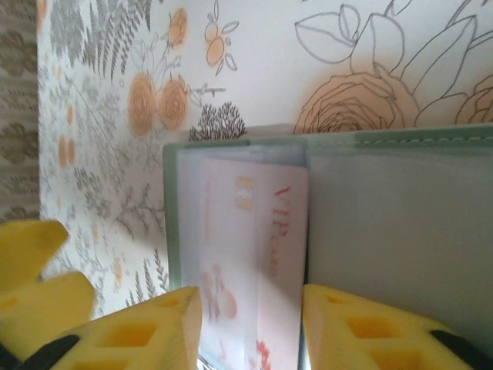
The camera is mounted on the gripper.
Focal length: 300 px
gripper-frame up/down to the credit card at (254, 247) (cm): 0.5 up
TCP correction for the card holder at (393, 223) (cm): 3.6 to the right, then 3.0 up
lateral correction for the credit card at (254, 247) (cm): 0.1 to the right
